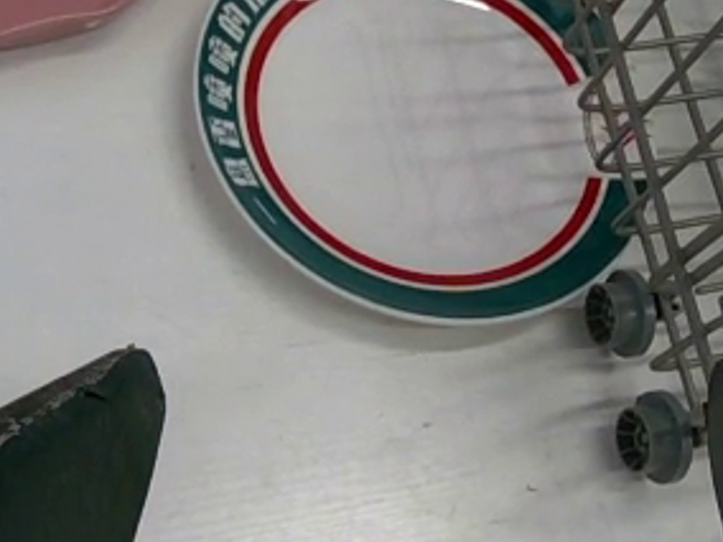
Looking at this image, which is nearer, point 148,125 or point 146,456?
point 146,456

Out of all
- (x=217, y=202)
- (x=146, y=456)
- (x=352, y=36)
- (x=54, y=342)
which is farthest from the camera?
(x=352, y=36)

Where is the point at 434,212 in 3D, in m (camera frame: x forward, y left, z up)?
(0.416, -0.031, 0.024)

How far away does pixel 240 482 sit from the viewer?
36.0 centimetres

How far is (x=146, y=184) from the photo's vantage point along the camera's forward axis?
0.40 metres

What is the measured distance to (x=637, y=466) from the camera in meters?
0.38

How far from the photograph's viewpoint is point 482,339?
40.3 cm

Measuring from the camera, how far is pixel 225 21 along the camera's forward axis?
413mm

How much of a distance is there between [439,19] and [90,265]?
0.19 meters

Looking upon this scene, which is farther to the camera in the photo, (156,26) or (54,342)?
(156,26)

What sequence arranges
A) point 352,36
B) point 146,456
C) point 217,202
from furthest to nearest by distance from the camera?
point 352,36 > point 217,202 > point 146,456

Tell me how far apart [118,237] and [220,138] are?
0.05m

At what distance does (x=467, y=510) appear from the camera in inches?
14.68

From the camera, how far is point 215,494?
357 mm

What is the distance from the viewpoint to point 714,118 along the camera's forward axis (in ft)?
1.53

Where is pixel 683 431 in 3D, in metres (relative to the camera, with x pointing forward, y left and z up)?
(0.363, -0.120, -0.060)

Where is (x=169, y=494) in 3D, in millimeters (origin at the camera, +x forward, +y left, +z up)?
(354, 65, -77)

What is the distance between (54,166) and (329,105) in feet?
0.37

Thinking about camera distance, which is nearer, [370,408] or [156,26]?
[370,408]

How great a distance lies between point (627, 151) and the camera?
0.45 meters

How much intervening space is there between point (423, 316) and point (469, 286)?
0.094 ft

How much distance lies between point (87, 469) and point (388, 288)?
0.26m

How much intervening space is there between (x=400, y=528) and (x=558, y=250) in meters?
0.13
